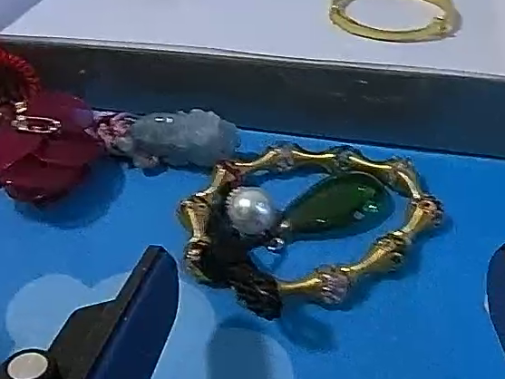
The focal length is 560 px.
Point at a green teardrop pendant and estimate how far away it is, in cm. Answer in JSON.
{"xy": [345, 204], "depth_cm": 16.5}
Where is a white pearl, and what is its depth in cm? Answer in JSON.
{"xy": [249, 208], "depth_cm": 15.6}
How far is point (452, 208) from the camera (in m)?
0.170
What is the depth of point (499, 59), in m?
0.242
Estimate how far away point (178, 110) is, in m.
0.203
